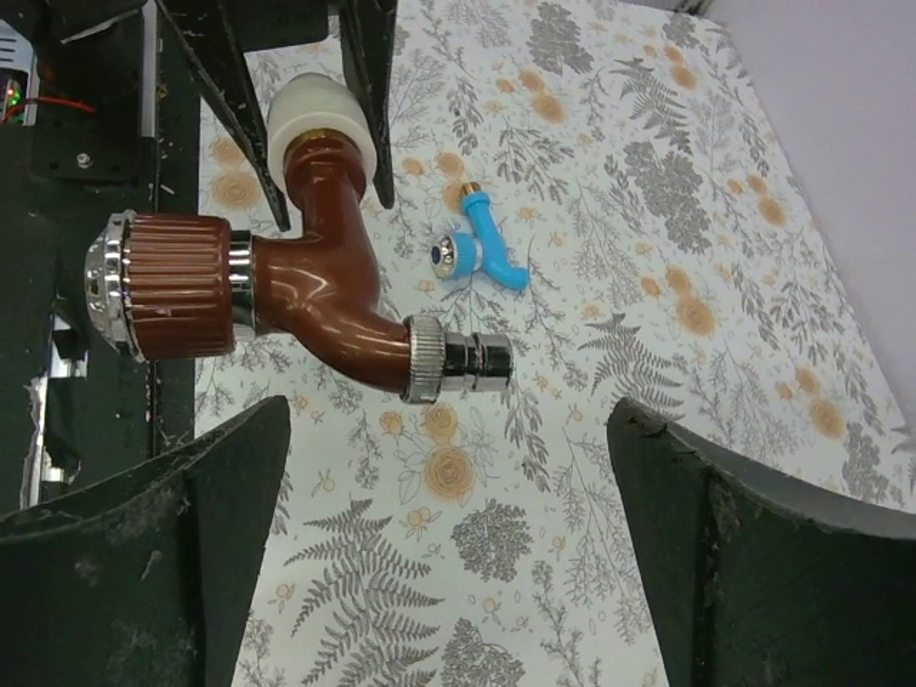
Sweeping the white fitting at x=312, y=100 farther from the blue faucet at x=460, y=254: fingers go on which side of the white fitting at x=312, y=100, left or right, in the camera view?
right
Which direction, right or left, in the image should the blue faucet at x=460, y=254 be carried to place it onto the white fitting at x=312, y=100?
left
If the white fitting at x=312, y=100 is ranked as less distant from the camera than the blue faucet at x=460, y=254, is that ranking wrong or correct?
correct
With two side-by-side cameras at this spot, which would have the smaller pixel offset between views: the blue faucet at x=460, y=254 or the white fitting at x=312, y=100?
the blue faucet
